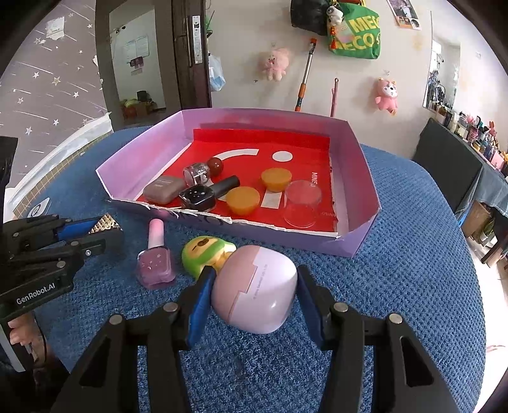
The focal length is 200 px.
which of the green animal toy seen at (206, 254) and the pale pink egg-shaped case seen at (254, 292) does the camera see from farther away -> The green animal toy is deeper.
